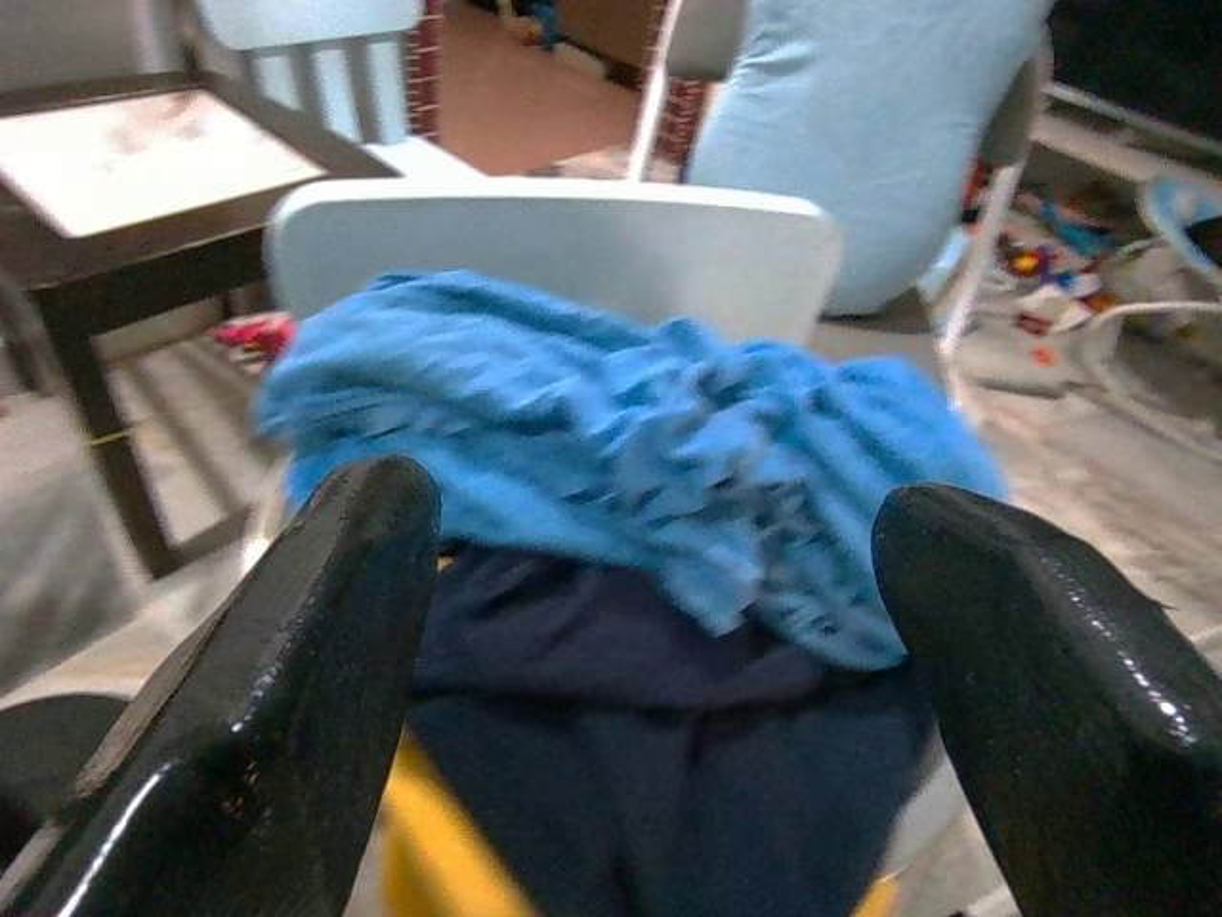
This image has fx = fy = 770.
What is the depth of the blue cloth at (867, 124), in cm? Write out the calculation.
Real size ≈ 28.7 cm
Edge pixels: (736, 64), (967, 170)
Apparent size = √((967 − 736)² + (170 − 64)²) = 254 px
Distance = focal length × real size ÷ apparent size = 770 × 28.7 ÷ 254 = 87.0 cm
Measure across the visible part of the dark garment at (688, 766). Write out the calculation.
Real size ≈ 18.0 cm
Edge pixels: (419, 701), (892, 816)
Apparent size = √((892 − 419)² + (816 − 701)²) = 487 px
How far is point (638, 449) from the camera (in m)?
0.272
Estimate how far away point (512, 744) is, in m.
0.254
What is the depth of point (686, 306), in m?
0.558
